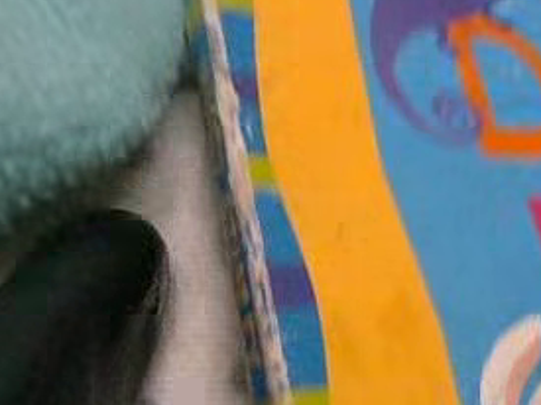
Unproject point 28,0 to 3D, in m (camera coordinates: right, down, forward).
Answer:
(-0.026, -0.022, 0.093)

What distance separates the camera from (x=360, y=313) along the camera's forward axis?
0.091 m

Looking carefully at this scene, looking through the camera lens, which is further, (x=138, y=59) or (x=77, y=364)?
(x=138, y=59)

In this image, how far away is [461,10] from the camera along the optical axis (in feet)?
0.396

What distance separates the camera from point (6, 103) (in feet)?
0.276

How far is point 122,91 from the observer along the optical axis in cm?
9.7

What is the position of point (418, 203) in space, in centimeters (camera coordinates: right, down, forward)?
(1.9, 0.0, 10.1)

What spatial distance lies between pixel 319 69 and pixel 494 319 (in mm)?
39

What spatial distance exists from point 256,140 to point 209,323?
2.3cm

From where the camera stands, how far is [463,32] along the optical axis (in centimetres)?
11.9

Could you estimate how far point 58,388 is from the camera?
70 millimetres

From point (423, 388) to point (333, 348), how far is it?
1.1cm

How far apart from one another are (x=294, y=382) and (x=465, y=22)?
0.064 metres

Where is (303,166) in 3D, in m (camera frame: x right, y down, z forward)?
(0.004, -0.004, 0.098)

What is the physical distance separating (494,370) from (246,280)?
3.1 centimetres

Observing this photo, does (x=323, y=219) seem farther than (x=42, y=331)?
Yes

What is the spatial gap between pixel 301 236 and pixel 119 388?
0.086 feet

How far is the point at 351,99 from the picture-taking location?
0.105m

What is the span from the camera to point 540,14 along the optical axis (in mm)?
126

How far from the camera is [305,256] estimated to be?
92 millimetres
